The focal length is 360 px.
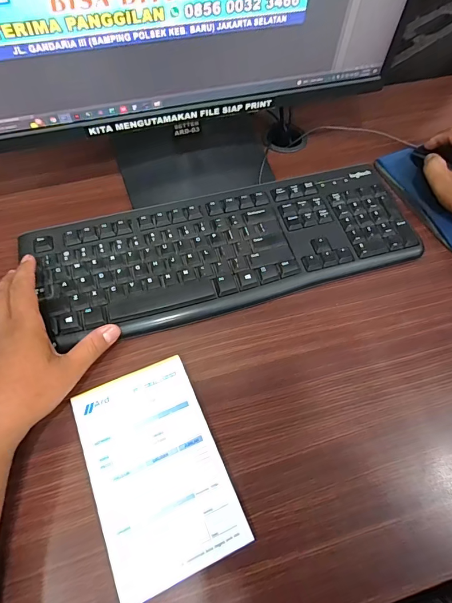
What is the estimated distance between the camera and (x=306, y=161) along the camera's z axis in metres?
0.493

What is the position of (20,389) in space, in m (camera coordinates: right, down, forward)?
(-0.161, 0.069, 0.284)

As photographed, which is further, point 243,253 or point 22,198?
point 22,198

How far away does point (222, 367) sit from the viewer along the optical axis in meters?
0.353

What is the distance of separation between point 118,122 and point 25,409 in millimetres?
307

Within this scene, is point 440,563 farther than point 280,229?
No

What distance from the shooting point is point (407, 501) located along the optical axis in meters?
0.308

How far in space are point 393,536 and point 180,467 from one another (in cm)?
18.3

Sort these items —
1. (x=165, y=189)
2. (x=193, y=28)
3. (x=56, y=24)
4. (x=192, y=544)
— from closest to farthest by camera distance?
(x=192, y=544)
(x=56, y=24)
(x=193, y=28)
(x=165, y=189)

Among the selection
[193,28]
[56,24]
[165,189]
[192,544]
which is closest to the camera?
[192,544]

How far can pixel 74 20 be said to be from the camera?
1.030 feet

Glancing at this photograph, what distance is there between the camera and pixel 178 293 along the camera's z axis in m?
0.375

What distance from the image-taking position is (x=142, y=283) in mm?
378

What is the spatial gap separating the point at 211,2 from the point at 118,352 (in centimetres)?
34.1

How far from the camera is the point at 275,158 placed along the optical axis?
0.497 metres

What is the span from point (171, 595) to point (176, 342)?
201mm

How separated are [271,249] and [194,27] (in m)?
0.227

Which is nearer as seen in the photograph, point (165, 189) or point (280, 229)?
point (280, 229)

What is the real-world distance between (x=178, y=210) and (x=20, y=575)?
0.363m

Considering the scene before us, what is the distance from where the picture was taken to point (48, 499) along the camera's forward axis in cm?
30.0

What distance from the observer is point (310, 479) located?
0.312 m

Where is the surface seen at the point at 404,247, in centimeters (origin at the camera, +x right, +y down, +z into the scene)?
(20.4, -6.2, 41.3)

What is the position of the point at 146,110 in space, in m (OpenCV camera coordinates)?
(-0.088, -0.211, 0.398)
